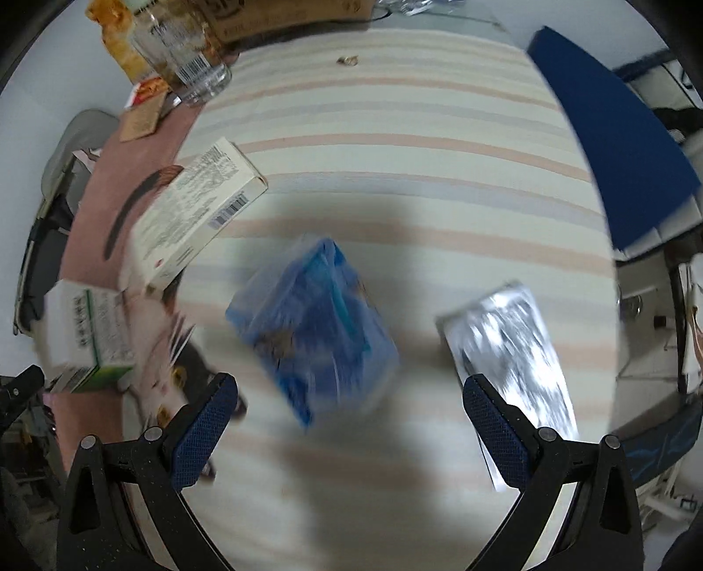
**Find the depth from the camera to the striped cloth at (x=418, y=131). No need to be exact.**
0.17 m

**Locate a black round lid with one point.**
This photo doesn't show any black round lid.

